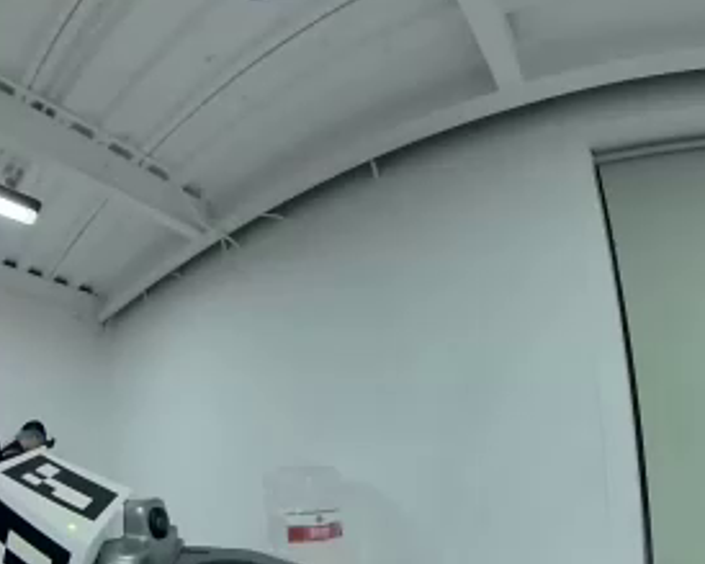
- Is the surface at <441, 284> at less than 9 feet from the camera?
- yes
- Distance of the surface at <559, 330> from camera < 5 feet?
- yes
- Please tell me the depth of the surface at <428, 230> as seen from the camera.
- 5.3 feet
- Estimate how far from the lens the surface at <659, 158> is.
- 4.2 feet
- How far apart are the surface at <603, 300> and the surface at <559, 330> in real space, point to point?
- 0.6 feet
